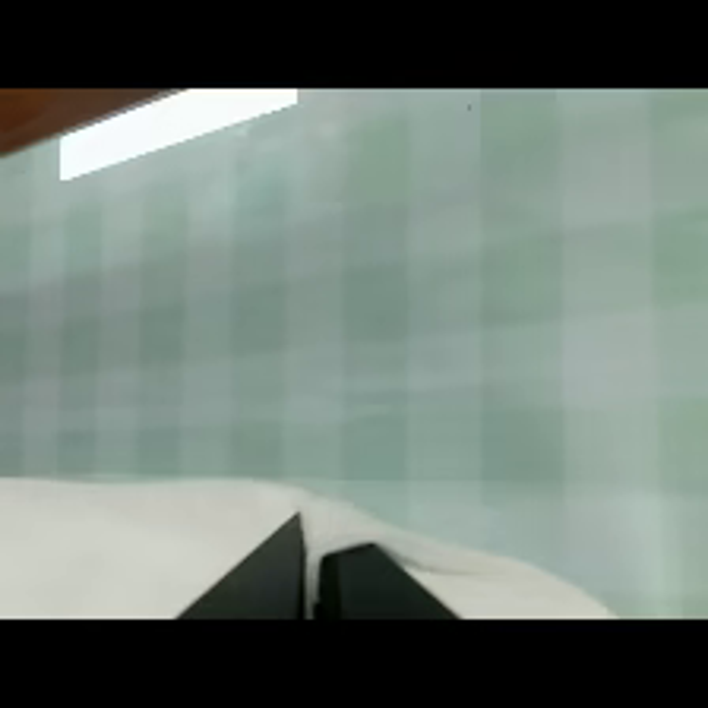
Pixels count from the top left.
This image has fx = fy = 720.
The camera is separated from point (592, 409) by 33.8 cm.
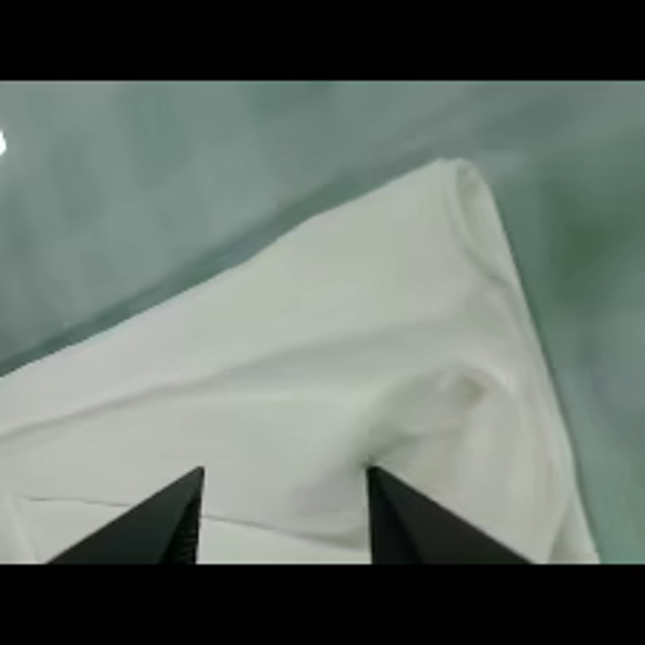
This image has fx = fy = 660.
The camera is separated from point (375, 263) by 21.6 cm.
